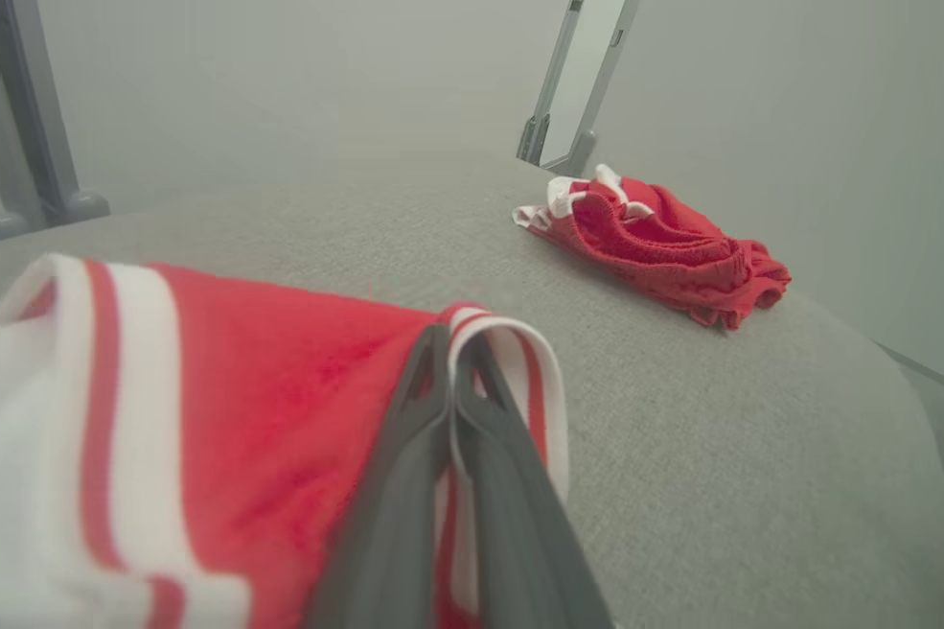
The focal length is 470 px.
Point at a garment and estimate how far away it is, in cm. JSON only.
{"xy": [611, 218], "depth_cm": 29.9}
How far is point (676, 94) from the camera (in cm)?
93.8
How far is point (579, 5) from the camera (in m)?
1.033
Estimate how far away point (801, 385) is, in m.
0.286
